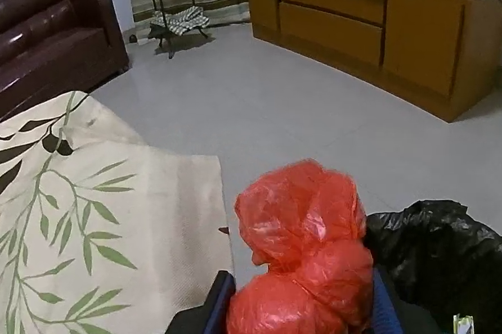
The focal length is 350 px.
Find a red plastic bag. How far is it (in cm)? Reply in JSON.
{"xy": [290, 321], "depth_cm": 9.0}
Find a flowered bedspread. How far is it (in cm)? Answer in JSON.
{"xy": [75, 235], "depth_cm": 16.5}
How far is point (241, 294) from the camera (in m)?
0.100
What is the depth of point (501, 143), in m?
1.144
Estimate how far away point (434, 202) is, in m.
0.311
